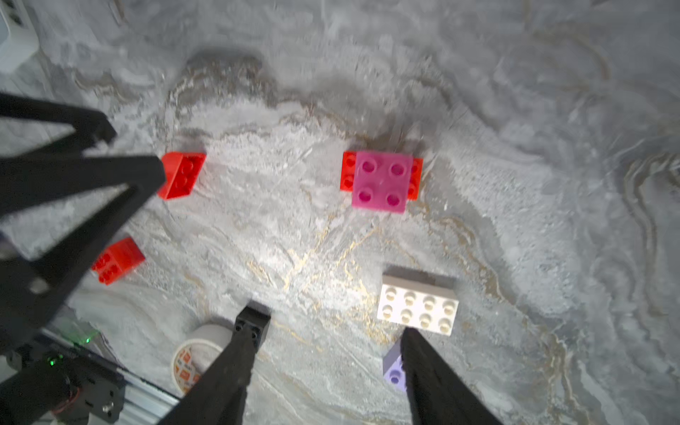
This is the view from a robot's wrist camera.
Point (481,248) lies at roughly 20.8 cm from the camera.
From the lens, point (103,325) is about 31.2 cm away.
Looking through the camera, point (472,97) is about 19.1 cm away.
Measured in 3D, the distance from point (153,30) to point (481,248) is 36.0 cm.
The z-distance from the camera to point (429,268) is 22.0 cm.
